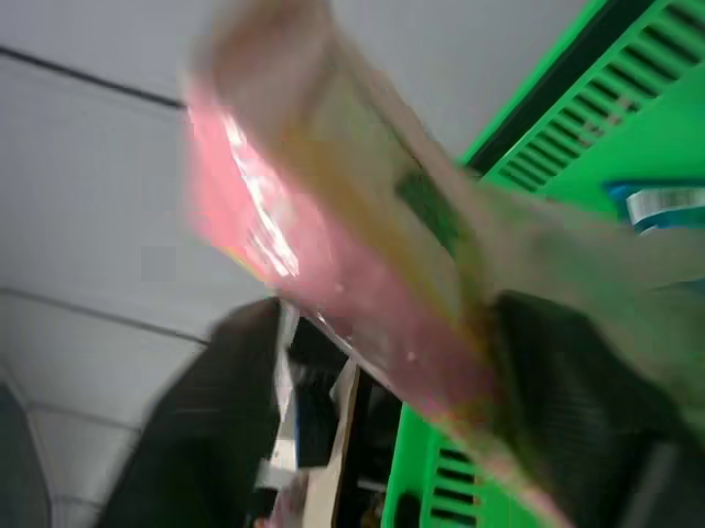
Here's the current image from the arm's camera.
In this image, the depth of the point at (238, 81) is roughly 3 inches.
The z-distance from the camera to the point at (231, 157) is 3 inches.
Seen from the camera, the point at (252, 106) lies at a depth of 3 inches.
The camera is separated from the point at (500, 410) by 4 inches.
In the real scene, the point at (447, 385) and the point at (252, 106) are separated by 3 inches, point to point.
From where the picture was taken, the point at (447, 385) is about 4 inches away.
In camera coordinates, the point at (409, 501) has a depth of 13 inches.
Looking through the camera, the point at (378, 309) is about 4 inches away.
